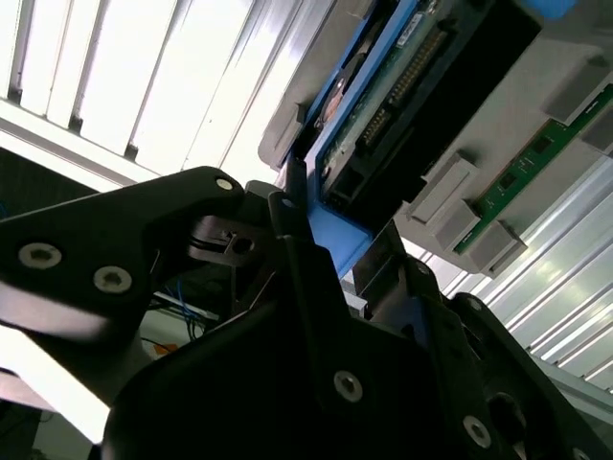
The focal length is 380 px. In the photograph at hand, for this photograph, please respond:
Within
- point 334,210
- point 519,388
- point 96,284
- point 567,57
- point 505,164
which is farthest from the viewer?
point 505,164

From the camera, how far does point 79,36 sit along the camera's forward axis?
0.230 metres

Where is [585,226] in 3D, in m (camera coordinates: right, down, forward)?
(0.220, -0.001, 0.295)

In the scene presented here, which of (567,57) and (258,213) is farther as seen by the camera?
(567,57)

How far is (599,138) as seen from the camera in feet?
0.788

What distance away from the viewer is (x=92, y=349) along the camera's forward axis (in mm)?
65

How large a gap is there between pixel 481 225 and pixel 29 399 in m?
0.261

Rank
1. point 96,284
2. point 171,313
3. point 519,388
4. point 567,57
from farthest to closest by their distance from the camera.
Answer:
1. point 171,313
2. point 567,57
3. point 519,388
4. point 96,284

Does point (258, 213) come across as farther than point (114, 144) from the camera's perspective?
No

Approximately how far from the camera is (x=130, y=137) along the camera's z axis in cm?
26.4

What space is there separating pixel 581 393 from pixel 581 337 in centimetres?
8.9

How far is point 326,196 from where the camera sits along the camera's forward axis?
0.124 meters

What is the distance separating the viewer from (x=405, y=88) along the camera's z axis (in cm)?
10.3

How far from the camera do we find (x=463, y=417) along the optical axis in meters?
0.068

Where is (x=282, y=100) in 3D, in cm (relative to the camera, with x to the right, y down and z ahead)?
(-1.5, -8.3, 24.5)

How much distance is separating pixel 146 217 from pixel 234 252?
2.8 cm

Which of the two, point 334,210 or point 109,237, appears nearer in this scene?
point 109,237

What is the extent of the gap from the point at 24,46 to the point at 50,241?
0.240 meters

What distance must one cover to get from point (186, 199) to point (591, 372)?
1.508ft

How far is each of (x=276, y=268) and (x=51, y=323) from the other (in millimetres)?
46

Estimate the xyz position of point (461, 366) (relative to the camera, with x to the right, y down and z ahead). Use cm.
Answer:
(3.3, 3.0, 8.1)

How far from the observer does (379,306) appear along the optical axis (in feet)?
0.402

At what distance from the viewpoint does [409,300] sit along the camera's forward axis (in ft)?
0.346
